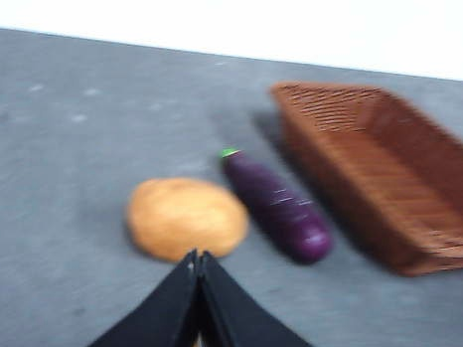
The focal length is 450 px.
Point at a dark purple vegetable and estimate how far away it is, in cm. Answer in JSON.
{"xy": [288, 218], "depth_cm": 36.5}
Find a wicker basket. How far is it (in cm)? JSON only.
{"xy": [425, 203], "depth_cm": 48.5}
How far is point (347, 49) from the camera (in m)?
0.82
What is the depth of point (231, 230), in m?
0.33
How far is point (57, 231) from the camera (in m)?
0.34
